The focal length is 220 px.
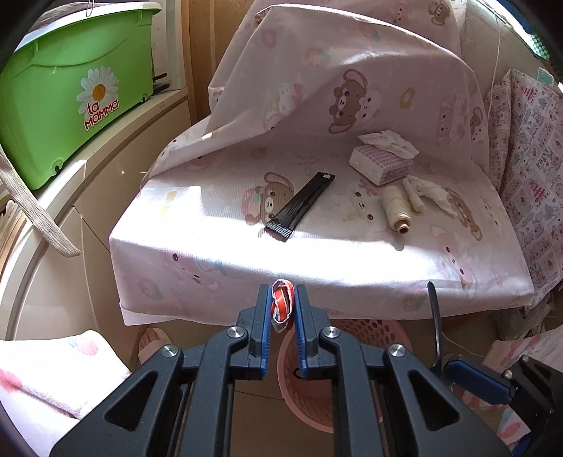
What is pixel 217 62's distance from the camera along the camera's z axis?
19.81 inches

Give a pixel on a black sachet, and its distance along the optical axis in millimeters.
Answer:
(301, 206), 197 millimeters

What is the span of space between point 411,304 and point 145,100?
633 mm

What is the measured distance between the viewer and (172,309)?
8.38 inches

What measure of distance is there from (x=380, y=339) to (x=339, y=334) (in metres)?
0.382

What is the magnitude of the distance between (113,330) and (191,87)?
0.723 metres

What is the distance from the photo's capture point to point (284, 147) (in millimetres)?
265

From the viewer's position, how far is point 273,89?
18.9 cm

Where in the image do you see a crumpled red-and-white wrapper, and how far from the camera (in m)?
[282,306], 0.106 m

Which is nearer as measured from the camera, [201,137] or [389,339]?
[201,137]

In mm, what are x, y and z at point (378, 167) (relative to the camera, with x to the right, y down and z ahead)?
(109, -75, 215)

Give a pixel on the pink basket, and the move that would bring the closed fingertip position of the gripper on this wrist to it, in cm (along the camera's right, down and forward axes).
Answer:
[369, 327], offset (18.1, 15.2, 25.1)

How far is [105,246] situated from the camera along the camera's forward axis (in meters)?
0.308

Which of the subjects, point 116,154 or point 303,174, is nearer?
point 303,174

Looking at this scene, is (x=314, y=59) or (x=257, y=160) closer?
(x=314, y=59)

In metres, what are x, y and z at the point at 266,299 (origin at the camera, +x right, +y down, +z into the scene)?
(-0.007, 0.032, 0.103)

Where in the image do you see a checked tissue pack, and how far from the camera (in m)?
(382, 163), 0.214 m

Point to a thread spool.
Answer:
[396, 207]

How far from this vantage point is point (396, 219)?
0.177m

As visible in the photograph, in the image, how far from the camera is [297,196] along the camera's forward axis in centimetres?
20.4

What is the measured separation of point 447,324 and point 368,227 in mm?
595

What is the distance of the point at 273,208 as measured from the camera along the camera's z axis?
0.198 meters
